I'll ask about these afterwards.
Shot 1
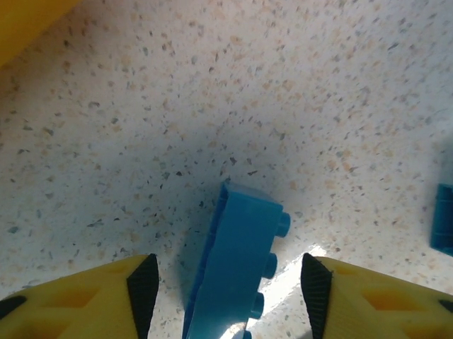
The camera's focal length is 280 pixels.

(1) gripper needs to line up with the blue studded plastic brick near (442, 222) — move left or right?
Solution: Right.
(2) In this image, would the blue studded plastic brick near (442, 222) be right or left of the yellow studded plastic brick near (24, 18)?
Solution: Right.
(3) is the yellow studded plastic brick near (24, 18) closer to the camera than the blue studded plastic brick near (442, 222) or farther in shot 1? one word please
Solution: Closer.
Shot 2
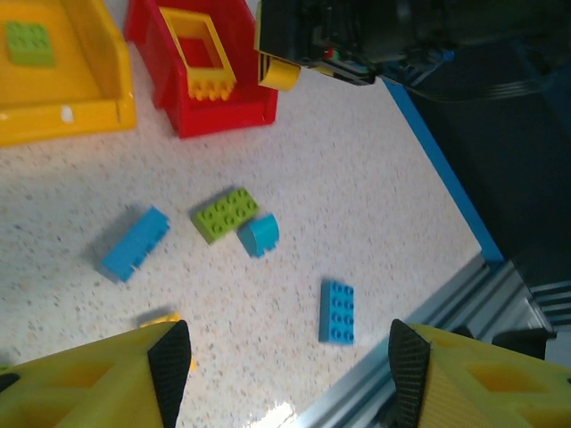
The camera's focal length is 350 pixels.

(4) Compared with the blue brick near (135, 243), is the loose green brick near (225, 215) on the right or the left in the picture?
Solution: Right.
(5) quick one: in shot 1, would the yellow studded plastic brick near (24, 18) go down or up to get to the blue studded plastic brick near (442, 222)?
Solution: Down.
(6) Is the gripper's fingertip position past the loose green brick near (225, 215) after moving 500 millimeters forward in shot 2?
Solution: Yes.
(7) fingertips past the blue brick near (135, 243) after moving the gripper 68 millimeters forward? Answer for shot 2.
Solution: No.
